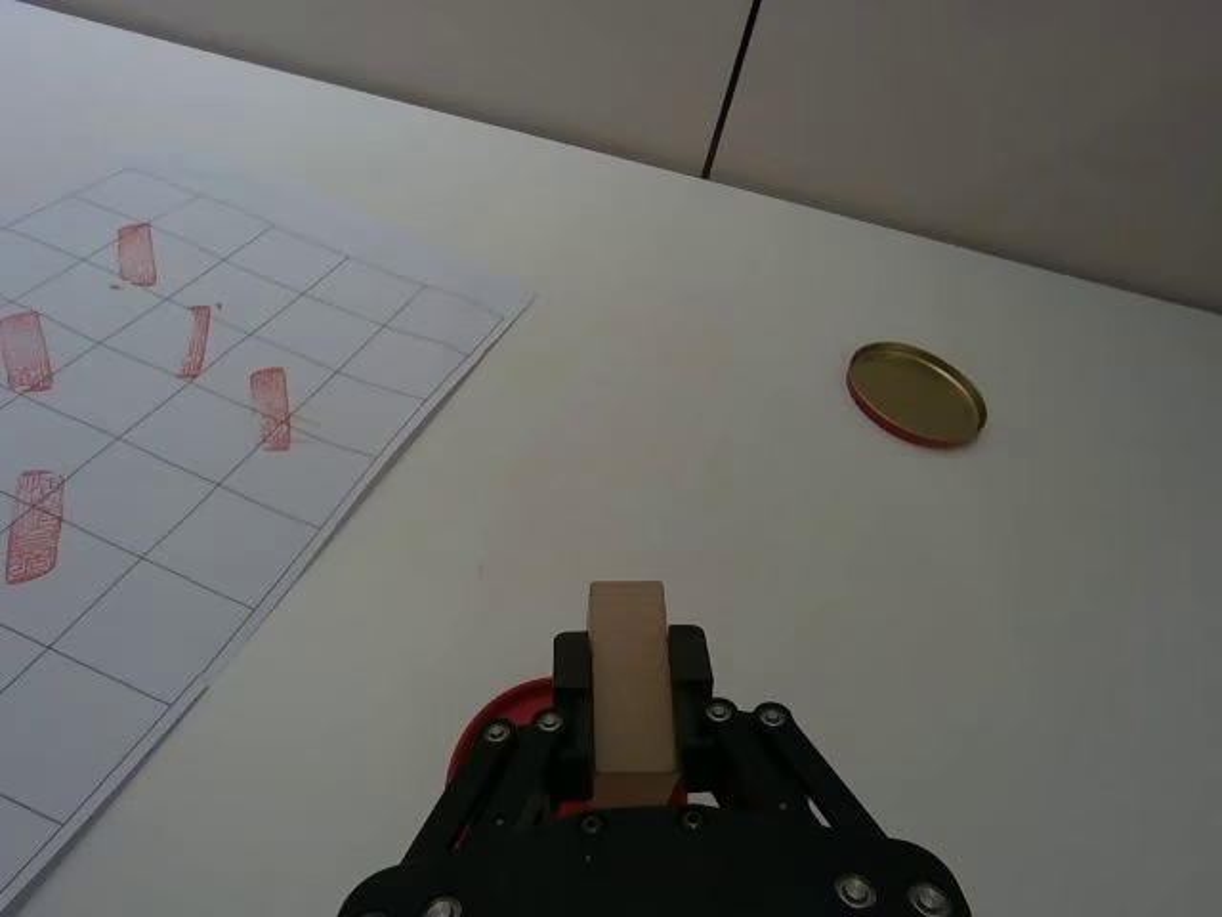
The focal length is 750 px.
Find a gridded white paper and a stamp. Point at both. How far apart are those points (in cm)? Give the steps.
Gridded white paper: at (188, 497), depth: about 26.0 cm
Stamp: at (31, 558), depth: about 23.7 cm
Difference across the image: about 4.2 cm
Depth difference = 26.0 - 23.7 = 2.3 cm
Total distance = sqrt(difference across the image^2 + depth difference^2) = sqrt(4.2^2 + 2.3^2) = 4.8 cm
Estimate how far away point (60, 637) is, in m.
0.225
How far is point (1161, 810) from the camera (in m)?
0.262
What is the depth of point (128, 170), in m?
0.357
